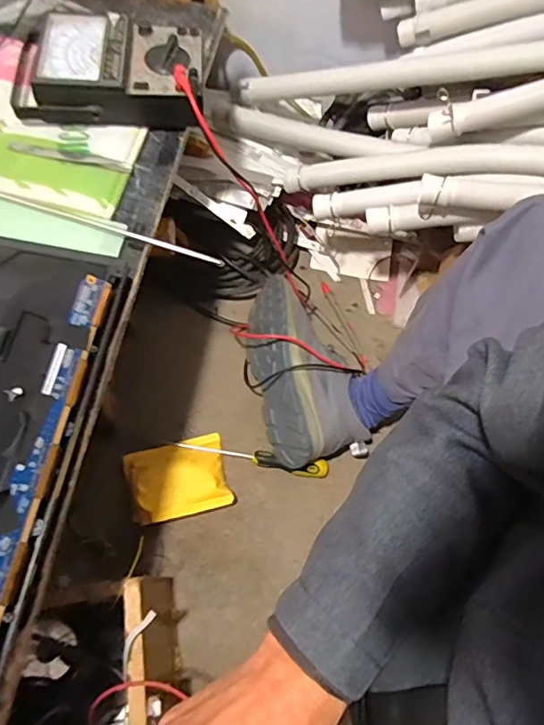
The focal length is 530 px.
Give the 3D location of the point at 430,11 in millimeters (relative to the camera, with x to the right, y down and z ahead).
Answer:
(188, -416, 615)

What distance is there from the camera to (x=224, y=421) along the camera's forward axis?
2.410 ft

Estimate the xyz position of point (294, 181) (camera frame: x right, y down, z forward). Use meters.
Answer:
(0.031, -0.250, 0.722)

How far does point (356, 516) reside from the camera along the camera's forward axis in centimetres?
33.9

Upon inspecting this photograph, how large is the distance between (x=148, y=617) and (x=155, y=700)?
0.230 ft

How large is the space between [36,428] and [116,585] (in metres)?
0.24

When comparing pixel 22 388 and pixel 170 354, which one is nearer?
pixel 22 388

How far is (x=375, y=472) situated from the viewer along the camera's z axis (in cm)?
35.4

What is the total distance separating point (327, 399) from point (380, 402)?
0.07 meters

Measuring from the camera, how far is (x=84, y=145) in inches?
20.57

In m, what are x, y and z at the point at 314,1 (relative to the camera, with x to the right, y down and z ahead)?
(0.057, -0.487, 0.697)

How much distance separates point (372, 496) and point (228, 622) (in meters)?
0.39

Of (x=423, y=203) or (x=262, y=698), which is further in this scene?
(x=423, y=203)

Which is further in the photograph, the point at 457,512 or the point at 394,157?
the point at 394,157

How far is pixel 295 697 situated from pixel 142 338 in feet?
1.80

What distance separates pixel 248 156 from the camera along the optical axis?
75.3cm

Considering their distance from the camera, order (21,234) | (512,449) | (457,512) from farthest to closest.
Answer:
(21,234) > (457,512) > (512,449)

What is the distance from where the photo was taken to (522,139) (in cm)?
60.7

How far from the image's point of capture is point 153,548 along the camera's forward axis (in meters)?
0.67

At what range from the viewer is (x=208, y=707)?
0.29m

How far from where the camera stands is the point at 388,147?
2.231ft

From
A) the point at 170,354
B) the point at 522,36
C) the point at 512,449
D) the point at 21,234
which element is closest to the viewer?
the point at 512,449

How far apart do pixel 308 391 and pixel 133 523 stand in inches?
10.89
